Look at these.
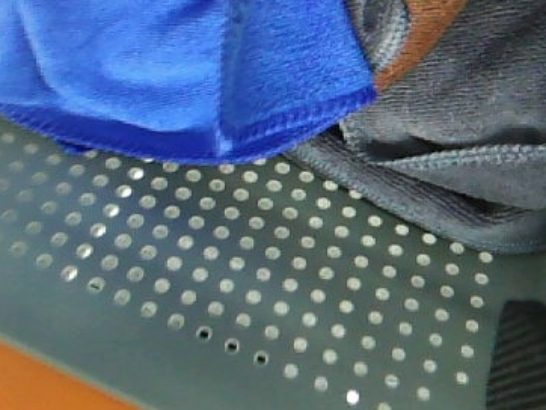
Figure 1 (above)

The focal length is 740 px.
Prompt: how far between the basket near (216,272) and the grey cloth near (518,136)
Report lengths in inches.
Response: 4.3 inches

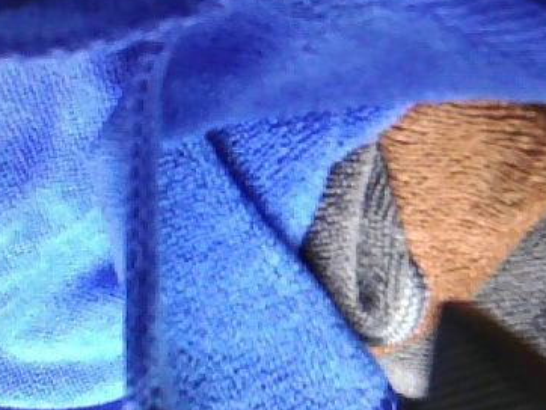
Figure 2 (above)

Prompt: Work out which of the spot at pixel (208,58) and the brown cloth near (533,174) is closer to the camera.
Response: the spot at pixel (208,58)

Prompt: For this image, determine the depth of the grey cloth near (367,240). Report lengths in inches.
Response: 6.1 inches

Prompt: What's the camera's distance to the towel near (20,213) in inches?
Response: 6.0 inches

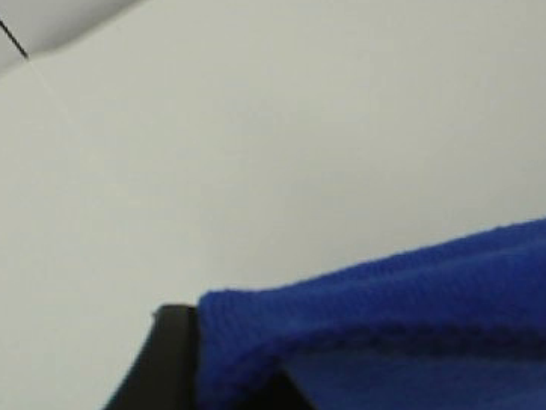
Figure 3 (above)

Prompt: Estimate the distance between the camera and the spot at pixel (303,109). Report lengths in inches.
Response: 27.2 inches

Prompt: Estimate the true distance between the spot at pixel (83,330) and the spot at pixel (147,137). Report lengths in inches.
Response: 8.2 inches

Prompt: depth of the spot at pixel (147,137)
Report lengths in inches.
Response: 28.6 inches

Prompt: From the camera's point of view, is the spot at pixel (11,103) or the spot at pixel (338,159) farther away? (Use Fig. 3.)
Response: the spot at pixel (11,103)

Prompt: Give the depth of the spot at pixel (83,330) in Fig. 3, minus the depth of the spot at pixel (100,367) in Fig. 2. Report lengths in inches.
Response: 16.4 inches

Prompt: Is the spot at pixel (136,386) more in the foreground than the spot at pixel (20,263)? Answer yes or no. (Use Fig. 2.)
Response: yes

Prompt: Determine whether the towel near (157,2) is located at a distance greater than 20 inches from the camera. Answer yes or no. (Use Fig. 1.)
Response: no

